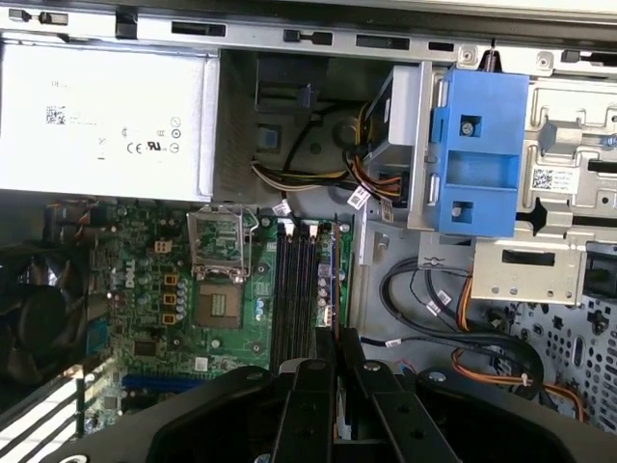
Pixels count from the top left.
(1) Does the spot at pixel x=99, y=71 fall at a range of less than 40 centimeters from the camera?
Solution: yes
